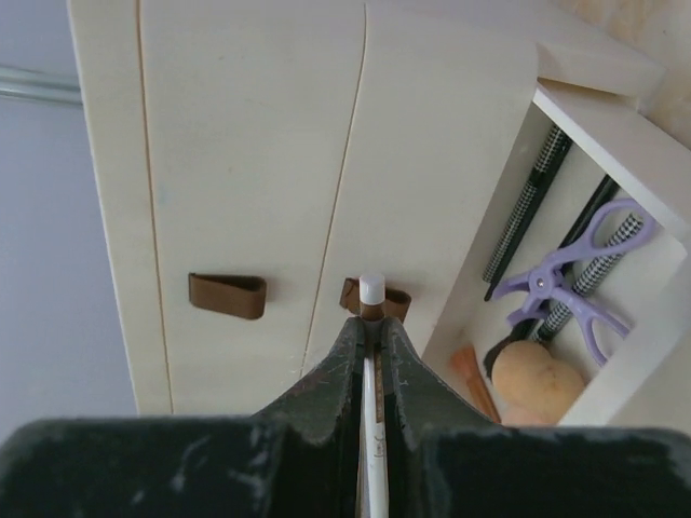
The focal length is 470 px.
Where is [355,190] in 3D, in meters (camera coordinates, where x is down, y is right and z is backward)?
(-0.031, 0.005, -0.211)

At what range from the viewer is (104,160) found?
18.7cm

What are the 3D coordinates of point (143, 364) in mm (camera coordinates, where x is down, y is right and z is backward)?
(58, -110, -267)

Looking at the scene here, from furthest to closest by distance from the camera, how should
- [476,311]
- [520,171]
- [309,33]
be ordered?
[476,311] → [520,171] → [309,33]

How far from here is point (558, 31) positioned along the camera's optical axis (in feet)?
0.725

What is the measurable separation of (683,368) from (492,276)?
7.93 inches

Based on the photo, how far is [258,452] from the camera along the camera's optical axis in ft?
0.108

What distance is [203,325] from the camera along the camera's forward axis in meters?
0.252

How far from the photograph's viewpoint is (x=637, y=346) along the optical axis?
0.134m

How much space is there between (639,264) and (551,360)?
0.228ft

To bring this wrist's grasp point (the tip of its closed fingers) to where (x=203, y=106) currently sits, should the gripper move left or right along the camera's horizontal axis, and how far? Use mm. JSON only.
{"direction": "left", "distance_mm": 63}

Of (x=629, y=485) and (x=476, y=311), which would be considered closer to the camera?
(x=629, y=485)

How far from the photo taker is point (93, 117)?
17.7 centimetres

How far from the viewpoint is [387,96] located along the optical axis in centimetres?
18.6

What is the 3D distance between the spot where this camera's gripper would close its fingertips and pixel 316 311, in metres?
0.111

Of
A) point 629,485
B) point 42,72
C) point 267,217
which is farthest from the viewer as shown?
point 42,72

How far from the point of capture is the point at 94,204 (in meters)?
0.631

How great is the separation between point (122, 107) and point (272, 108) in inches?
2.08

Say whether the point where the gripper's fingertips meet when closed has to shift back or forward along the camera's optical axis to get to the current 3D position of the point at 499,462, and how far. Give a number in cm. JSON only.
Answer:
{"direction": "back", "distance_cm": 11.7}

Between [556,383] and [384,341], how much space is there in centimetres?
15.5

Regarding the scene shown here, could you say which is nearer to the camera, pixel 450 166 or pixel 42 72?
pixel 450 166

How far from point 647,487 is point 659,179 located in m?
0.146

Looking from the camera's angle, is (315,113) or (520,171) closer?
(315,113)

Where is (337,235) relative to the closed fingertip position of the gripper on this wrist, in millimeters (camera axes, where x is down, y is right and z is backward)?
(-33, -14, -77)

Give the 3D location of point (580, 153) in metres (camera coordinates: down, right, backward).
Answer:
(-0.060, 0.134, -0.254)

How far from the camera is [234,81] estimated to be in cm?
17.5

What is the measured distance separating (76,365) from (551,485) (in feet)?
2.206
